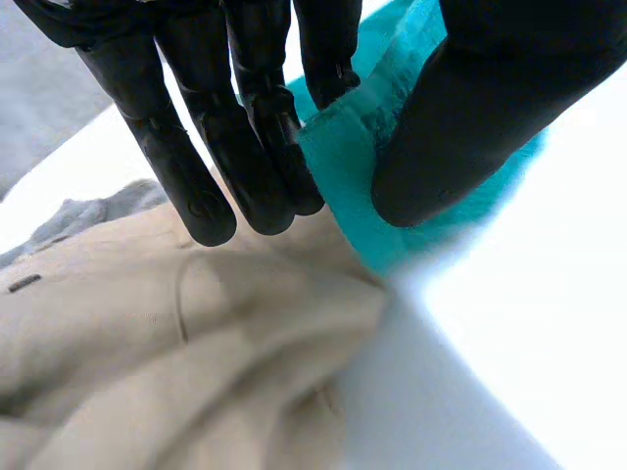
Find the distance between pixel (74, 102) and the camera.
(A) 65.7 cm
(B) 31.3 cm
A
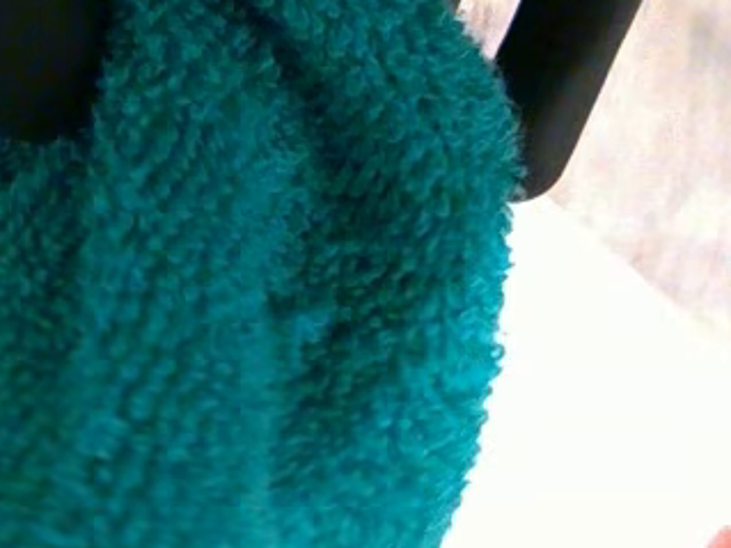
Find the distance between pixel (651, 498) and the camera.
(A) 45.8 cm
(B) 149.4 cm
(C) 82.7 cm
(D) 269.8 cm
A
